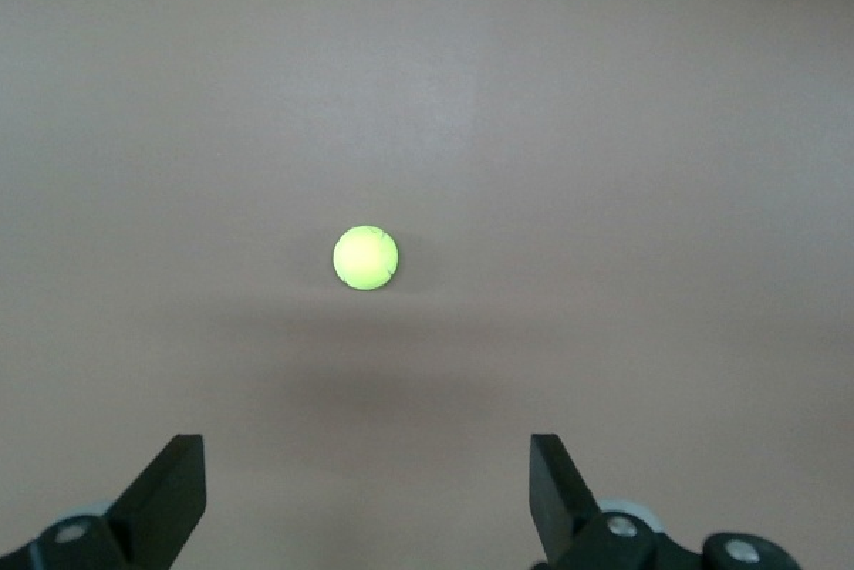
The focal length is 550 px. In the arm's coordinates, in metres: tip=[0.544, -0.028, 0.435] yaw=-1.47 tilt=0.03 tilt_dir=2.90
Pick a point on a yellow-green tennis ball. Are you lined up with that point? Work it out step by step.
Yellow-green tennis ball: pixel (365, 256)
Where the gripper would land: (398, 247)
Gap right in the image ≈ -0.031 m
Gap up in the image ≈ -0.003 m
Image right, in the arm's axes = (cos(yaw), sin(yaw)) = (cos(-1.47), sin(-1.47)) = (0.101, -0.995)
Image up, in the arm's axes = (-sin(yaw), cos(yaw)) = (0.995, 0.101)
Move = gap right · image right + gap up · image up = -0.031 · (0.101, -0.995) + (-0.003) · (0.995, 0.101) = (-0.006, 0.031) m
Target = tip + move = (0.544, -0.028) + (-0.006, 0.031) = (0.538, 0.003) m
Distance to move = √((-0.006)² + 0.031²) = 0.032 m
Lined up (within 0.02 m)? 0.032 ≥ 0.02, so no
